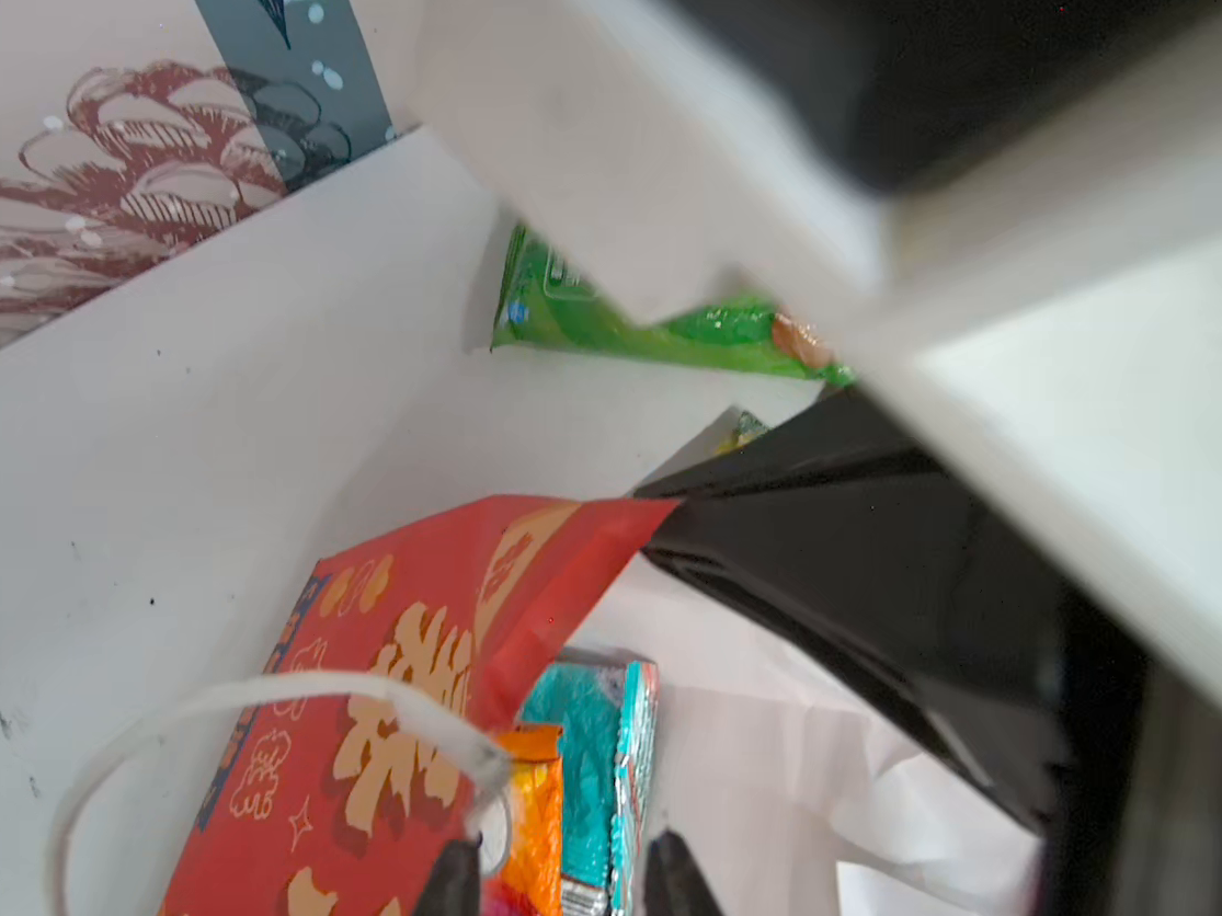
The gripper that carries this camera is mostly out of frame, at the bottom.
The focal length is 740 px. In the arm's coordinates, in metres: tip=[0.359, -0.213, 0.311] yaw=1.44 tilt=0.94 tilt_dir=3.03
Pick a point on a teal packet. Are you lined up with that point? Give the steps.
Teal packet: at (611, 825)
Going straight down, the gripper lands at: (564, 863)
Offset right in the image ≈ 0.018 m
Offset up in the image ≈ 0.012 m
Image right, in the arm's axes = (cos(yaw), sin(yaw)) = (cos(1.44), sin(1.44)) = (0.130, 0.991)
Image up, in the arm's axes = (-sin(yaw), cos(yaw)) = (-0.991, 0.130)
Move = offset right · image right + offset up · image up = 0.018 · (0.130, 0.991) + 0.012 · (-0.991, 0.130) = (-0.010, 0.019) m
Target = tip + move = (0.359, -0.213) + (-0.010, 0.019) = (0.349, -0.194) m
Length of the move = √((-0.010)² + 0.019²) = 0.021 m
Lined up (within 0.02 m)? 0.021 ≥ 0.02, so no
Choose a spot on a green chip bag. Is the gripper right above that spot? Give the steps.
Green chip bag: at (552, 313)
Going straight down, the gripper lands at: (564, 863)
Offset right in the image ≈ -0.004 m
Offset up in the image ≈ 0.264 m
Image right, in the arm's axes = (cos(yaw), sin(yaw)) = (cos(1.44), sin(1.44)) = (0.130, 0.991)
Image up, in the arm's axes = (-sin(yaw), cos(yaw)) = (-0.991, 0.130)
Move = offset right · image right + offset up · image up = -0.004 · (0.130, 0.991) + 0.264 · (-0.991, 0.130) = (-0.262, 0.030) m
Target = tip + move = (0.359, -0.213) + (-0.262, 0.030) = (0.097, -0.183) m
Length of the move = √((-0.262)² + 0.030²) = 0.264 m
Lined up (within 0.02 m)? 0.264 ≥ 0.02, so no
